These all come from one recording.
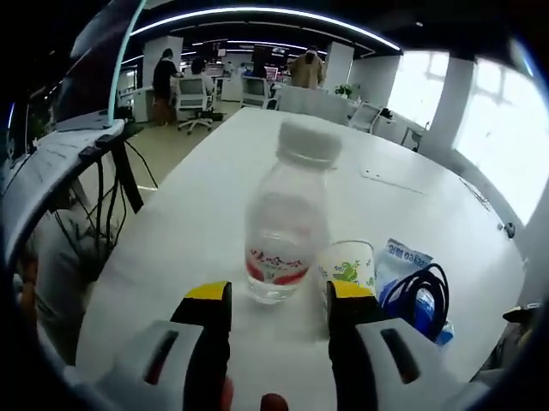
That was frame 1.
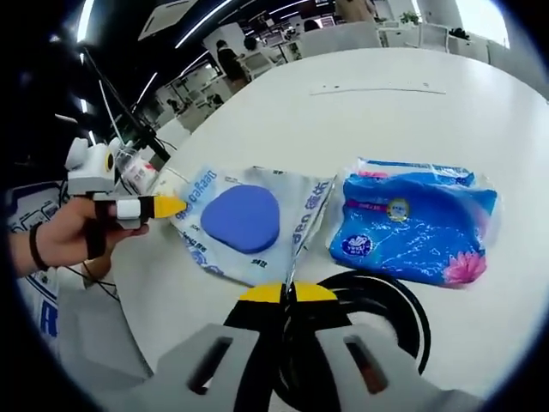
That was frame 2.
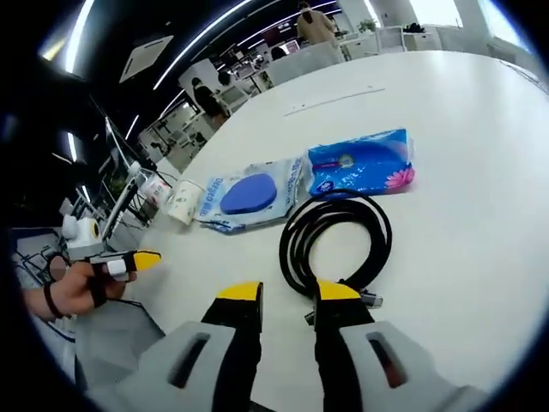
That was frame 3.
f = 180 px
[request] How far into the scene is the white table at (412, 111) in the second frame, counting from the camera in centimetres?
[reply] About 19.0 cm
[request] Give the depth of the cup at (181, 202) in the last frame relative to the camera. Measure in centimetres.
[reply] About 31.5 cm
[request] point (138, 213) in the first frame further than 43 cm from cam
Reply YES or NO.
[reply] NO
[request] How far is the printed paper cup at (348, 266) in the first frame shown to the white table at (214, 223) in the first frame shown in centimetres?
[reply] About 18.3 cm
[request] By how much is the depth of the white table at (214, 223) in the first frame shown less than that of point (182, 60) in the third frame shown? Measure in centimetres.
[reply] 285.3 cm
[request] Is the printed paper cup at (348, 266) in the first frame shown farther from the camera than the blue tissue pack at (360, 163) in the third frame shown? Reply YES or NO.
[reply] NO
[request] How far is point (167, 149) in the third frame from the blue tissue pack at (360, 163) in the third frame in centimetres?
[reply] About 539.0 cm
